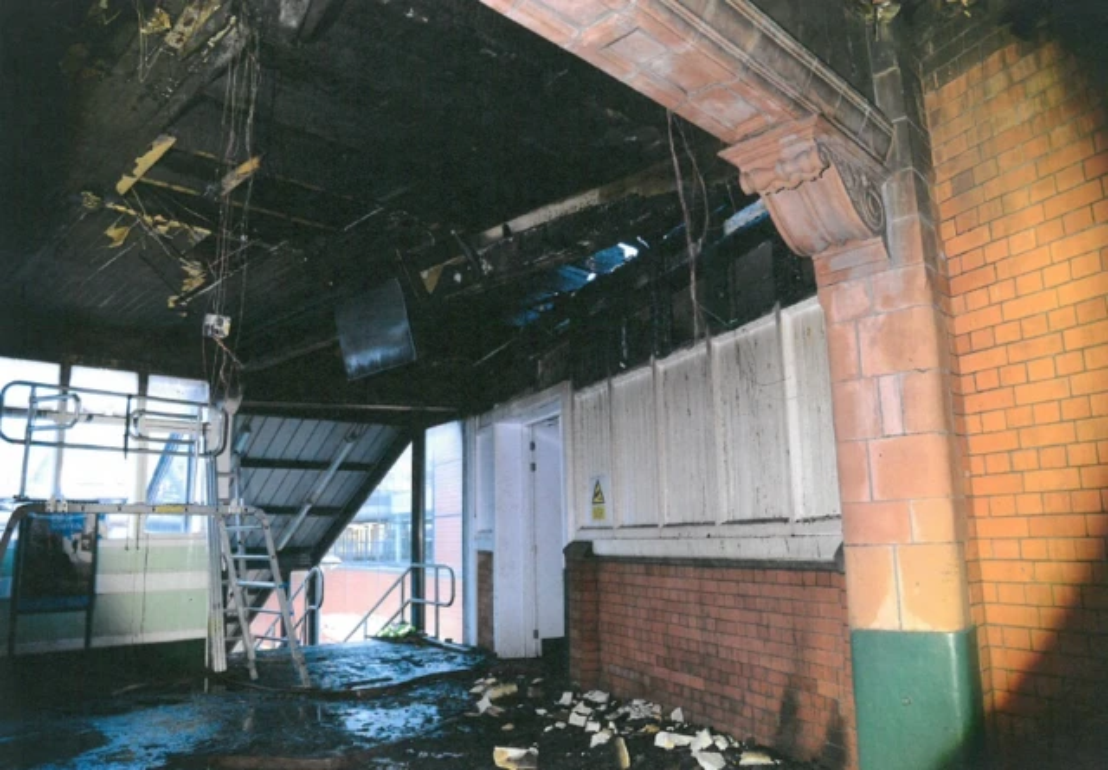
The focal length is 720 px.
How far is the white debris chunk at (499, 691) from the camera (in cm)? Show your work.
Opposite edges: (484, 695), (517, 686)
Actual span ≈ 31.8 cm
Span in the image = √((517 - 484)² + (695 - 686)²) = 34 px
Depth = focal length · actual span / span in the image = 720 · 31.8 / 34 = 673.4 cm
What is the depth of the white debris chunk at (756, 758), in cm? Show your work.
Opposite edges: (738, 762), (778, 762)
Actual span ≈ 25.2 cm
Span in the image = 778 - 738 = 40 px
Depth = focal length · actual span / span in the image = 720 · 25.2 / 40 = 453.6 cm
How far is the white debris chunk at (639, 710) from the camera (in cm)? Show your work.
Opposite edges: (618, 710), (660, 709)
Actual span ≈ 33.9 cm
Span in the image = √((660 - 618)² + (710 - 709)²) = 42 px
Depth = focal length · actual span / span in the image = 720 · 33.9 / 42 = 581.1 cm
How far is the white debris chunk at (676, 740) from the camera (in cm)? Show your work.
Opposite edges: (654, 739), (691, 744)
Actual span ≈ 26.0 cm
Span in the image = √((691 - 654)² + (744 - 739)²) = 37 px
Depth = focal length · actual span / span in the image = 720 · 26.0 / 37 = 505.9 cm
